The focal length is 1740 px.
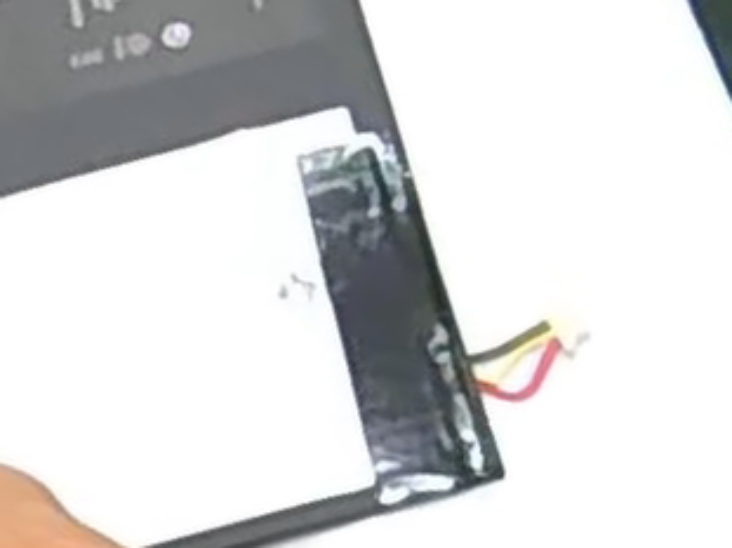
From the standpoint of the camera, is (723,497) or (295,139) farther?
(295,139)

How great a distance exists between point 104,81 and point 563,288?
0.324 ft

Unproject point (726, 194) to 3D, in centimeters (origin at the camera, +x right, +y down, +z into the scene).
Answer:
(6.7, -1.5, 32.3)

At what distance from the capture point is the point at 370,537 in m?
0.30

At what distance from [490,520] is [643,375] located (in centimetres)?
3.8

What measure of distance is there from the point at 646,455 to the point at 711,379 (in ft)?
0.06

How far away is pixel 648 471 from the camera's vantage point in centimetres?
29.5

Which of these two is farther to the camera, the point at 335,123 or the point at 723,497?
the point at 335,123

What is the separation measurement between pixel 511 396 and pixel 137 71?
0.10 meters

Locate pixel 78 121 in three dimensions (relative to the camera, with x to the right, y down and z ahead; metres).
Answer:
(-0.055, -0.029, 0.333)

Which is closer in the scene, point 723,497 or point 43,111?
point 723,497

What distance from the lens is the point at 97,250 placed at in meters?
0.32

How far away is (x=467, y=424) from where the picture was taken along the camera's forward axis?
305 millimetres

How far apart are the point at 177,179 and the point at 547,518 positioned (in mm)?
93

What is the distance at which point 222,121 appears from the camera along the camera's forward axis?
328 millimetres

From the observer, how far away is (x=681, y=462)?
29.5cm

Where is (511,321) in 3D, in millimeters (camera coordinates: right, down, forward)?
(26, 8, 307)

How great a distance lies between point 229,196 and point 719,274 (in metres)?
0.09

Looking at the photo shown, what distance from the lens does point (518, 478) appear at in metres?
0.30

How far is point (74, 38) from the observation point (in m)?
0.34

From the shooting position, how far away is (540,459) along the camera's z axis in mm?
298
